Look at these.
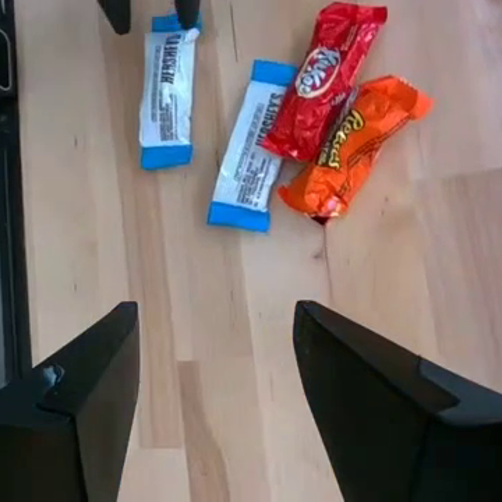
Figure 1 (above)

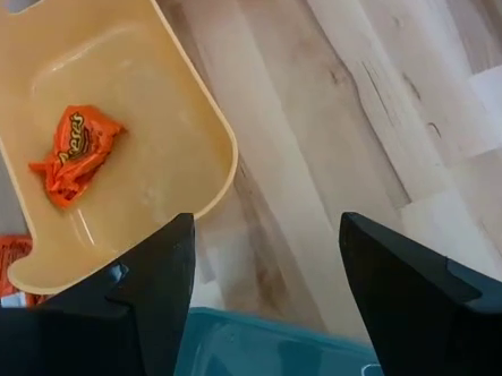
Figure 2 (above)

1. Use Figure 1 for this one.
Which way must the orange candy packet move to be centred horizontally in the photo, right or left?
left
